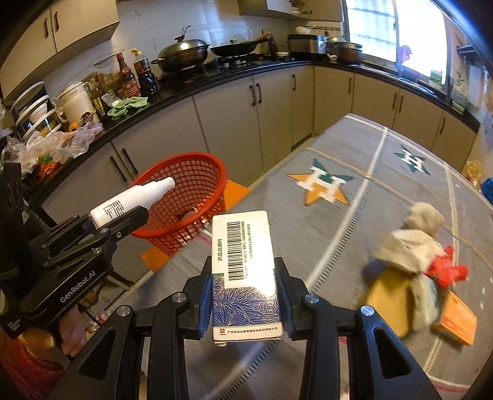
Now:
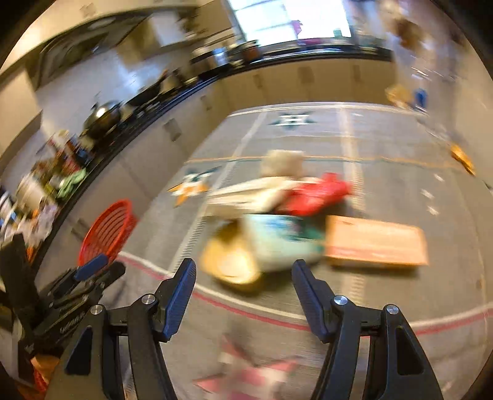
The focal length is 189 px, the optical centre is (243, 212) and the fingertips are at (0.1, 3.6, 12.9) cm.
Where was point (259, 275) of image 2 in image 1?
[406, 330]
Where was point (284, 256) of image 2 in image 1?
[429, 319]
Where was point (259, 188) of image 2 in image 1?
[420, 242]
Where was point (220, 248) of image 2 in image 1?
[384, 294]
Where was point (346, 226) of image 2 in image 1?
[454, 302]
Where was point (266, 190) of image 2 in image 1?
[422, 247]
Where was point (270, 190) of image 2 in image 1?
[426, 249]
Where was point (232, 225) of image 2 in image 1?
[396, 273]
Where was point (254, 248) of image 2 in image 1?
[421, 308]
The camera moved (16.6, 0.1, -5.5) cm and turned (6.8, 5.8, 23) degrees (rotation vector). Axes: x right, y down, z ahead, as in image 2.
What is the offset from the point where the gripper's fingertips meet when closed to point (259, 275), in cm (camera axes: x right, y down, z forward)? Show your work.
In image 1: (406, 330)
Lens distortion: too large to triangulate
Depth ≈ 16.2 cm
Right of the camera ≈ 1.5 cm
Down from the camera ≈ 5.6 cm
Offset = (right, down, depth) - fingertips = (1.5, 5.6, 16.2) - (0.1, 3.6, 12.9) = (1.4, 2.0, 3.3) cm
Between the fingers? no
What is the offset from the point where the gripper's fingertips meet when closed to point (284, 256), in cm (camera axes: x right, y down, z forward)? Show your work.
In image 1: (429, 319)
Lens distortion: too large to triangulate
Depth ≈ 15.4 cm
Right of the camera = (x - centre x) * depth / focal length = (284 - 243) * 15.4 / 189 = 3.3 cm
Down from the camera = (y - centre y) * depth / focal length = (256 - 212) * 15.4 / 189 = 3.6 cm
Offset = (right, down, depth) - fingertips = (3.3, 3.6, 15.4) - (0.1, 3.6, 12.9) = (3.2, 0.0, 2.5) cm
Between the fingers? no
